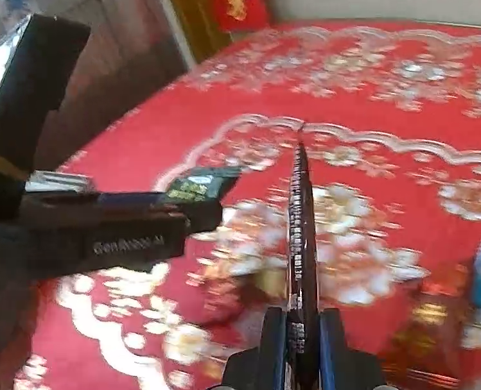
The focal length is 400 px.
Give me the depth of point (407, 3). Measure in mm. 528 mm
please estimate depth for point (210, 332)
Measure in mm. 238 mm
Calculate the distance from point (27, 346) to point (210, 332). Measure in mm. 116 mm
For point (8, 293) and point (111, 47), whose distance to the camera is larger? point (111, 47)
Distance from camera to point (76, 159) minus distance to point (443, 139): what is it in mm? 240 mm
